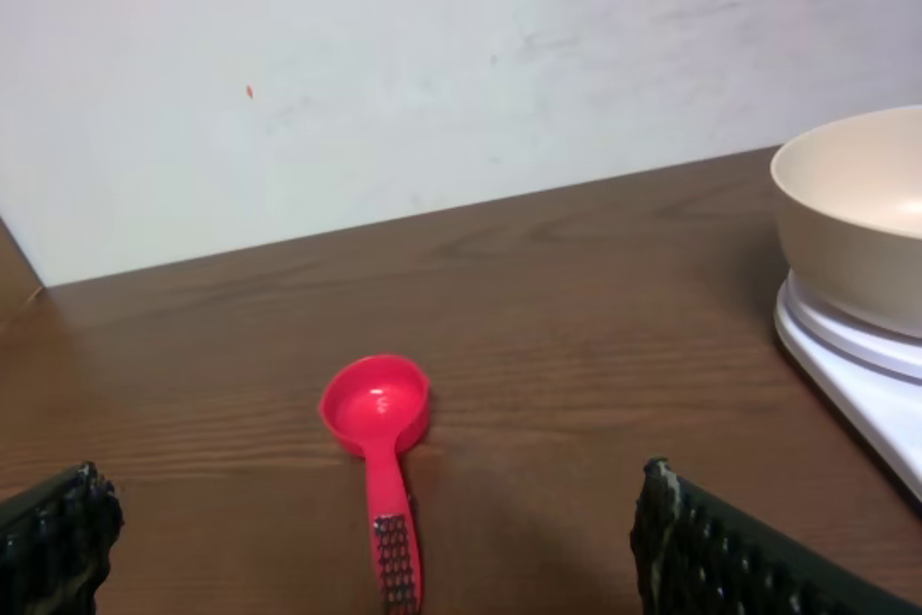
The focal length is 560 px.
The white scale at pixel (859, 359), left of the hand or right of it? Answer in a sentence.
For alignment with the white scale at pixel (859, 359), the direction of travel is right.
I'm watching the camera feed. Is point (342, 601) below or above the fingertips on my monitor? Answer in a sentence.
Point (342, 601) appears below the fingertips in the photo.
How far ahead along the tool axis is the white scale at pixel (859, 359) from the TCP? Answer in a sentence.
Along the tool axis, the white scale at pixel (859, 359) sits beyond the tool tip by 15.9 cm.
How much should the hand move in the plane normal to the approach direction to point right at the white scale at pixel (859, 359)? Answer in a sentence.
In the gripper's frame, pointing the fingers straight at the white scale at pixel (859, 359) calls for a shift of 23.4 cm to the right and 6.8 cm down.
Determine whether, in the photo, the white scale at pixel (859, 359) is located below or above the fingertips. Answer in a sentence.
In the photo, the white scale at pixel (859, 359) is above the fingertips.
